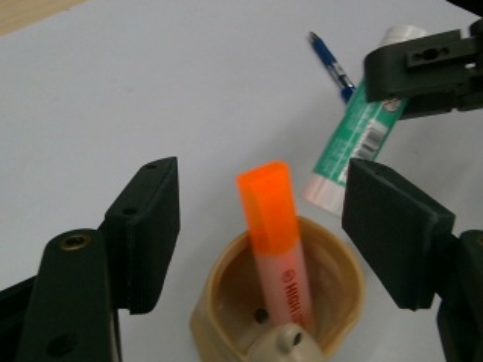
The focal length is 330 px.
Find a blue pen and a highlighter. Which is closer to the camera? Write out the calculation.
Blue pen: at (345, 85), depth ≈ 33.0 cm
Highlighter: at (263, 183), depth ≈ 14.2 cm
Depths: 14.2 < 33.0
Closer to the camera: highlighter
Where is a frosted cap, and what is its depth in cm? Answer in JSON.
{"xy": [401, 32], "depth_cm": 16.3}
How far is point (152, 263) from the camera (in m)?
0.080
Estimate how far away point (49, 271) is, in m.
0.062
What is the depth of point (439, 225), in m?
0.073
